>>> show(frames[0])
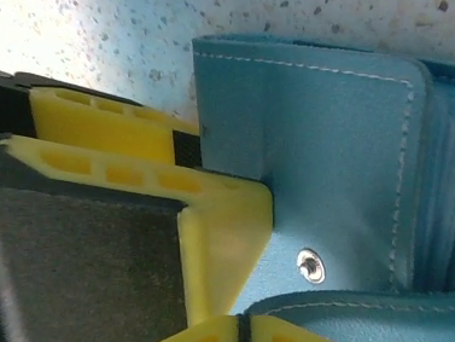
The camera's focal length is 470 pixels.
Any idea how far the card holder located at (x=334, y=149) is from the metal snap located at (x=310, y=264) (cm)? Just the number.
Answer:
3.2
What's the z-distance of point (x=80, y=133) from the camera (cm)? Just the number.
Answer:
13.1
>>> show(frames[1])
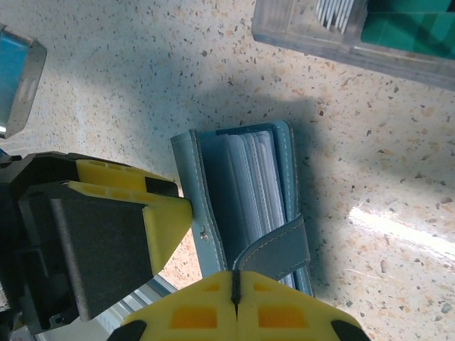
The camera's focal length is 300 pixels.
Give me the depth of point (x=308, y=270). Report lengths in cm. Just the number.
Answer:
14.6
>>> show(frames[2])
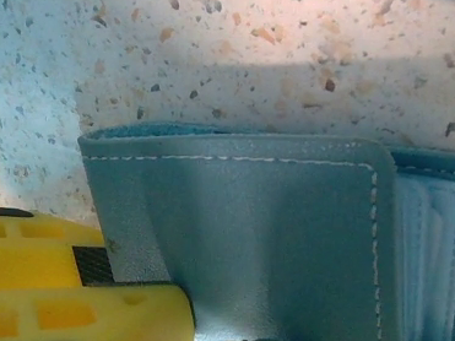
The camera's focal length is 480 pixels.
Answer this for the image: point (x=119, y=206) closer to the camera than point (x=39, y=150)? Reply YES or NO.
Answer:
YES
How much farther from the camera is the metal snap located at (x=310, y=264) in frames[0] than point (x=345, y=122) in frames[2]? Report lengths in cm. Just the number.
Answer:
2.9
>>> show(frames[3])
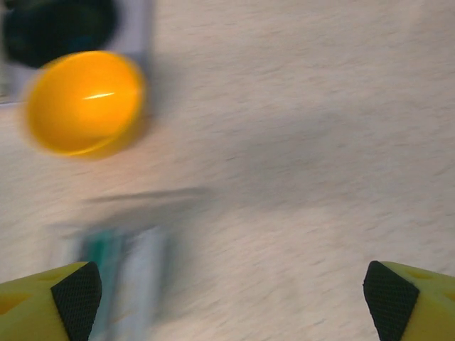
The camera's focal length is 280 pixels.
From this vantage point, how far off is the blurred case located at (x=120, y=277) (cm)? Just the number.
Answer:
24.5
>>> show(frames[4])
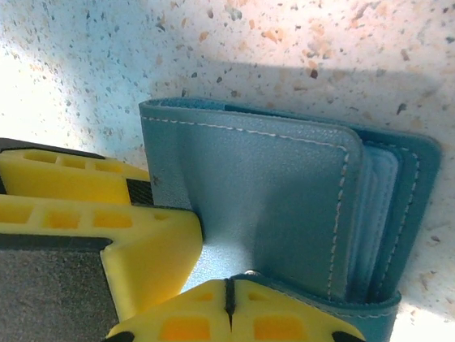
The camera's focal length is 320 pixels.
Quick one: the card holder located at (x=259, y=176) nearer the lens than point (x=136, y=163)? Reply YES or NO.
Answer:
YES
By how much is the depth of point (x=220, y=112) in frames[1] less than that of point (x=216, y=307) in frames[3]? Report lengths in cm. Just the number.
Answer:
6.0
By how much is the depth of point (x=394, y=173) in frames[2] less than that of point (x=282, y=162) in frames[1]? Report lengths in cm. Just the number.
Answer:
7.1
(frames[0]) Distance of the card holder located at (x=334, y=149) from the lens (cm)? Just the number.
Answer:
10.1
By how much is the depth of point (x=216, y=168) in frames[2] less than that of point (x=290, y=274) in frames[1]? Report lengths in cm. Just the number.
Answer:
5.3
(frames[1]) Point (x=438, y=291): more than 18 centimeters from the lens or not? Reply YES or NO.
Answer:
NO
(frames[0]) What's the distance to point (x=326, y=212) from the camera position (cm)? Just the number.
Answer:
10.8
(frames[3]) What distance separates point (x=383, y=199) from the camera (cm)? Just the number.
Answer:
25.5
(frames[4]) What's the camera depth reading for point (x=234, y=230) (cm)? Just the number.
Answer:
9.4
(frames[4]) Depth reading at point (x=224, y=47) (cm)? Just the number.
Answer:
9.3
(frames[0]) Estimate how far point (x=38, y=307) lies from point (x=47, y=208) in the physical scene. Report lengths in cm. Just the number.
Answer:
2.0
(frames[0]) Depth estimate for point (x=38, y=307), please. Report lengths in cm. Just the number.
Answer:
8.5
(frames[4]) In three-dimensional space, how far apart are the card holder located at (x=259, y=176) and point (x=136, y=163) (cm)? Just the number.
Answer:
7.6
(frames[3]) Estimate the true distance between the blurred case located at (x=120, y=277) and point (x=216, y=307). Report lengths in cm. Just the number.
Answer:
8.9
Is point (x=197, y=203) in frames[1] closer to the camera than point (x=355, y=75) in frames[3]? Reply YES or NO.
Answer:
YES
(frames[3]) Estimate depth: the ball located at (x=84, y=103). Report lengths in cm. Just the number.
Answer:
28.8
